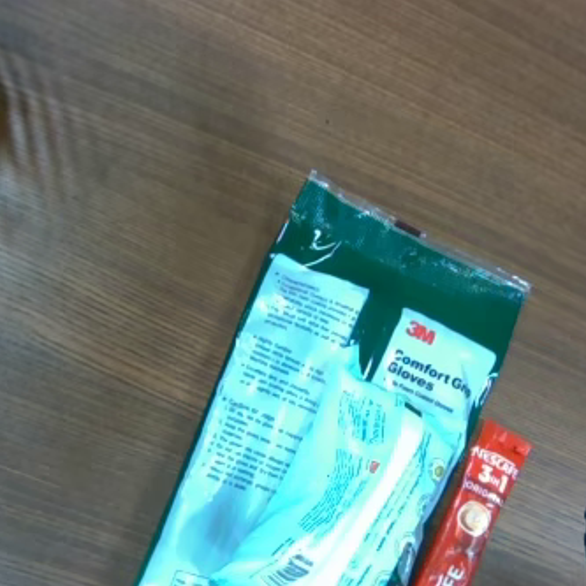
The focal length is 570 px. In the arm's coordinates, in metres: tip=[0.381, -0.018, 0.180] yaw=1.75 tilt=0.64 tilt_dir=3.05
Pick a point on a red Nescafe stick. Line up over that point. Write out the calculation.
Red Nescafe stick: at (502, 449)
Where the gripper would land: (212, 444)
Error right in the image ≈ 0.155 m
Error up in the image ≈ -0.003 m
Image right, in the arm's axes = (cos(yaw), sin(yaw)) = (cos(1.75), sin(1.75)) = (-0.178, 0.984)
Image up, in the arm's axes = (-sin(yaw), cos(yaw)) = (-0.984, -0.178)
Move = error right × image right + error up × image up = 0.155 × (-0.178, 0.984) + (-0.003) × (-0.984, -0.178) = (-0.025, 0.153) m
Goal = tip + move = (0.381, -0.018) + (-0.025, 0.153) = (0.356, 0.135) m
Distance to move = √((-0.025)² + 0.153²) = 0.155 m
Lined up already (within 0.02 m)? 0.155 ≥ 0.02, so no
